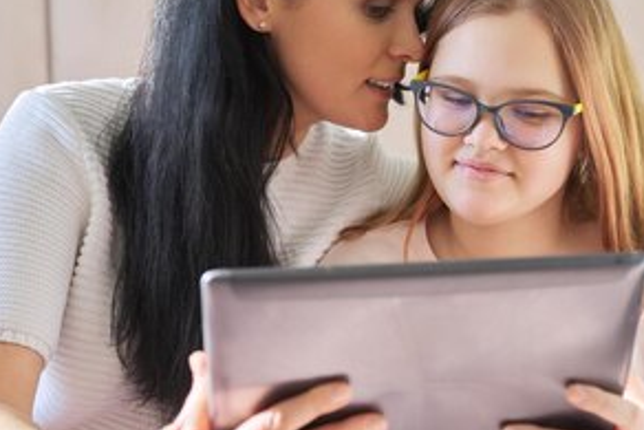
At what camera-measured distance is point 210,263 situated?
1.37 meters

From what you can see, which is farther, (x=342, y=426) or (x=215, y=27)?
(x=215, y=27)

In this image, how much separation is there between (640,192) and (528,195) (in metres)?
0.13

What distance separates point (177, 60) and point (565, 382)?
654 mm

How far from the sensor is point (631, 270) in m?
0.87

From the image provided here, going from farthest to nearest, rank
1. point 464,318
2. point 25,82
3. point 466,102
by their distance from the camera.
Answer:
point 25,82 > point 466,102 > point 464,318

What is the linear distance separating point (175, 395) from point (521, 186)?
39 centimetres

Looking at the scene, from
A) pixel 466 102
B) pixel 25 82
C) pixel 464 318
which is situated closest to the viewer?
pixel 464 318

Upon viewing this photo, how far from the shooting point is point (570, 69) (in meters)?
1.32

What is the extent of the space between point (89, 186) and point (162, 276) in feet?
0.36

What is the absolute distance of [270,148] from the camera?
1499mm

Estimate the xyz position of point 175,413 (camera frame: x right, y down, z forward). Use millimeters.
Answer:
(-143, 193, 1407)

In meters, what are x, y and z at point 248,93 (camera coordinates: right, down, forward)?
(-0.07, -0.12, 1.45)

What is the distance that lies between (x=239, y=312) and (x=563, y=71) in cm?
60

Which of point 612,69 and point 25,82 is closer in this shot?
point 612,69

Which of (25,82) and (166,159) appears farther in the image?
(25,82)

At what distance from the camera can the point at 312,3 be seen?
1.44 meters

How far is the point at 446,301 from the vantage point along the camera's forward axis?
846mm

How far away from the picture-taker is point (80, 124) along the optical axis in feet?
4.62

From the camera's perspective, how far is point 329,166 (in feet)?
5.29

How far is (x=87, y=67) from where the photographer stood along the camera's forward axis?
2541mm

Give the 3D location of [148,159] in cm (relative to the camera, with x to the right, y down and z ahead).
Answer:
(-17, -5, 140)

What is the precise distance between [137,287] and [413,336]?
56 centimetres
